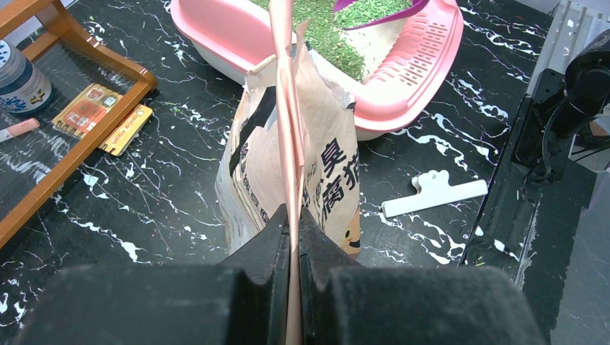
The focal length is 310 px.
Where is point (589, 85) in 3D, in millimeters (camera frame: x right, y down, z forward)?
(344, -106, 380)

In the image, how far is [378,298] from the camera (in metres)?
0.031

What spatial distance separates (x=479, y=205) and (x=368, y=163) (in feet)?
0.518

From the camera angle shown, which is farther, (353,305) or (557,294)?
(557,294)

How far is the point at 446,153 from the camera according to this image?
1.464 ft

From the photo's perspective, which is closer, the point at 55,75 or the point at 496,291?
the point at 496,291

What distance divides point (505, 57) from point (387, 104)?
32.9cm

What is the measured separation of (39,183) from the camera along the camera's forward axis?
1.239ft

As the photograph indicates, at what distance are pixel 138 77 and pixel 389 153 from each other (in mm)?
360

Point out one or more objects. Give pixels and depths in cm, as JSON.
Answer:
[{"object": "beige printed bag", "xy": [332, 166], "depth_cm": 21.9}]

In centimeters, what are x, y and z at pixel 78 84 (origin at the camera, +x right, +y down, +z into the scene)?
(-32.3, -12.5, 43.4)

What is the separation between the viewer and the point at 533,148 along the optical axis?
45.6cm

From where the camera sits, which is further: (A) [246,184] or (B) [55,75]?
(B) [55,75]

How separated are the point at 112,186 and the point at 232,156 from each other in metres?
0.280

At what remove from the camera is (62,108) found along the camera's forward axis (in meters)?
0.417

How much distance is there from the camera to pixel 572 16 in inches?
23.05

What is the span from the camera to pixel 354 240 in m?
0.285

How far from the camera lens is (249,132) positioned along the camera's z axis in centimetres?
17.9
